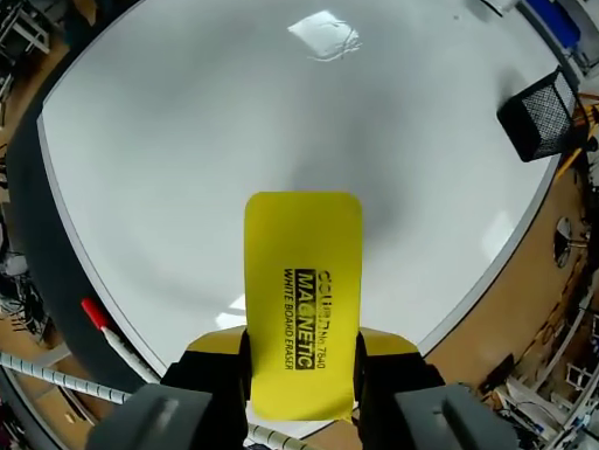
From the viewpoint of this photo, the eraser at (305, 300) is 90 millimetres away.
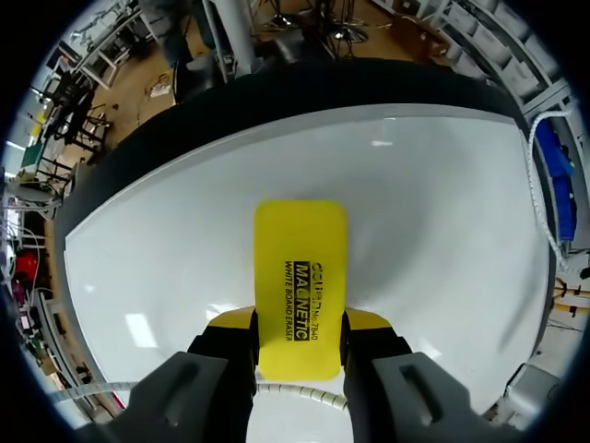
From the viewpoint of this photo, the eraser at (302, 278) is 90 millimetres away.
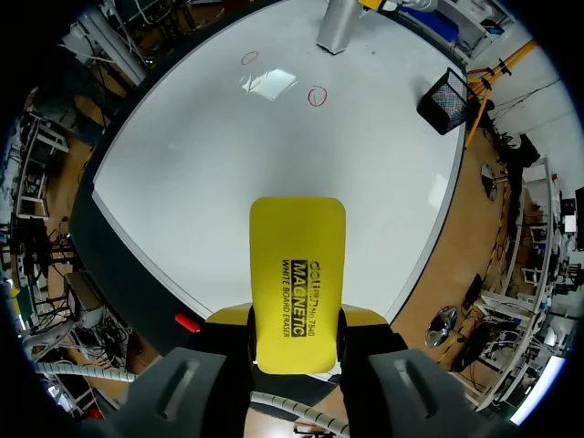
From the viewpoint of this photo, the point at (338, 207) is 94 millimetres away.
